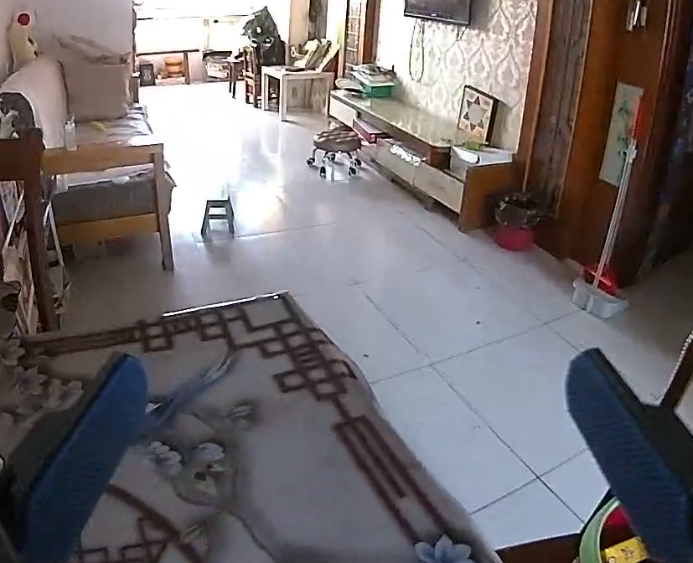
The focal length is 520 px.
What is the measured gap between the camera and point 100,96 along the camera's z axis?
3.064 metres

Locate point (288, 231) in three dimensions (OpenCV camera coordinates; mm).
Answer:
(-304, -260, 2697)

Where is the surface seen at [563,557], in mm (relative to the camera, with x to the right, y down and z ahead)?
(349, 471, 714)

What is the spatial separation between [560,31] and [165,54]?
4525 mm

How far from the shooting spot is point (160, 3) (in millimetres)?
4734

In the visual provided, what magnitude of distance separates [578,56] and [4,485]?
2.649 m

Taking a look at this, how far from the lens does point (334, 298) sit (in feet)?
7.158

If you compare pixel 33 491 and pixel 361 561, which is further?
pixel 361 561

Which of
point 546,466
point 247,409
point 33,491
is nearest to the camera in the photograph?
point 33,491

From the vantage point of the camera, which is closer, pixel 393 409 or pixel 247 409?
pixel 247 409

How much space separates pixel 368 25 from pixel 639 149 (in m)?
2.742

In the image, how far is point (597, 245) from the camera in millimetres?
2359

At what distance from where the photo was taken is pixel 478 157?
2.723 m

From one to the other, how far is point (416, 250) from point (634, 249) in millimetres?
1100

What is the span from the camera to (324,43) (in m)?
4.574

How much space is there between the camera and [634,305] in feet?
7.117

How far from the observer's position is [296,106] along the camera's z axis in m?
4.692

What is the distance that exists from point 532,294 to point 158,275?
1.688 metres

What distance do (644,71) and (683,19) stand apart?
0.317m

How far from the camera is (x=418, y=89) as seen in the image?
3.531m

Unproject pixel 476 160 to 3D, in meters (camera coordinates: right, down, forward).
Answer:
(0.702, -0.644, 2.671)

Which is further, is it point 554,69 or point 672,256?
point 672,256

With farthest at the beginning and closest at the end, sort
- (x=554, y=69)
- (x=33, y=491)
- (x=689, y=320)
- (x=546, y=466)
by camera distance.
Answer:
(x=554, y=69)
(x=689, y=320)
(x=546, y=466)
(x=33, y=491)
